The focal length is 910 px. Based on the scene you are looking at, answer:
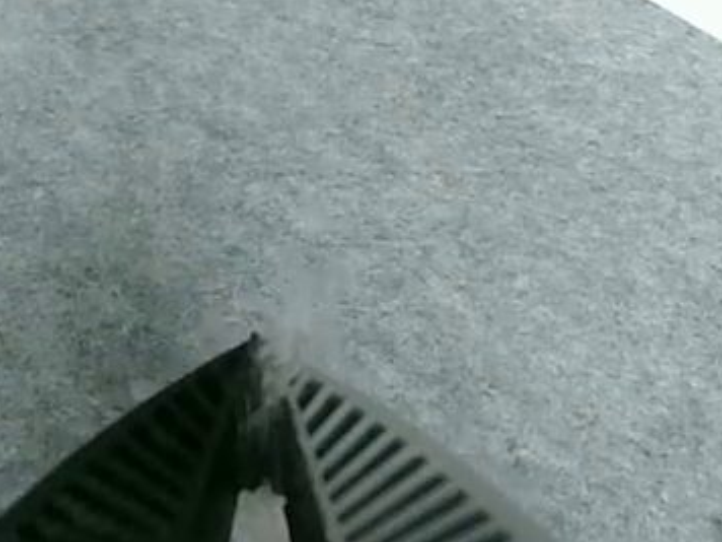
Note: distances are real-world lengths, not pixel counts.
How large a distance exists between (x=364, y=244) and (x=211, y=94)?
10.8cm

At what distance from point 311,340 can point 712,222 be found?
0.620ft

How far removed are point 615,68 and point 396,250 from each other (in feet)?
0.579

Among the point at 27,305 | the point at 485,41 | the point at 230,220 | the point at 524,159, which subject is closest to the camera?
the point at 27,305

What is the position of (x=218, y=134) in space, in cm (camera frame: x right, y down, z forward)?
(-6.3, -6.0, 39.6)

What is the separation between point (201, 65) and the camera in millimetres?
424

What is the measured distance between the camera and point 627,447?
32.8cm

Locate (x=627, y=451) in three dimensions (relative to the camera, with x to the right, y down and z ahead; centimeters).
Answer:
(9.2, 6.2, 32.7)

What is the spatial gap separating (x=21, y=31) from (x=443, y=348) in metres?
0.250

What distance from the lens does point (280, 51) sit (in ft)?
1.437

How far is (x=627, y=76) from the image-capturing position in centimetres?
46.1

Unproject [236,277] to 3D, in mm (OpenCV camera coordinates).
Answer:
(-48, 2, 349)

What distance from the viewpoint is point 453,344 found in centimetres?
34.4

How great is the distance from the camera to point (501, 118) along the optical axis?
1.406ft

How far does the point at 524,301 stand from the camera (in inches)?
14.25

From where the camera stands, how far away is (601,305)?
14.41 inches

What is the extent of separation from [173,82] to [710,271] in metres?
0.247

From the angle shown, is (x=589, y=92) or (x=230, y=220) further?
(x=589, y=92)

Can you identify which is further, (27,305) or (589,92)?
(589,92)

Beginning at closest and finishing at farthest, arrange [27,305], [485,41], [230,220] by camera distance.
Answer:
[27,305]
[230,220]
[485,41]

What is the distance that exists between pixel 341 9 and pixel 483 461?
0.835 feet

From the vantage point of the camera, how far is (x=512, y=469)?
1.036ft
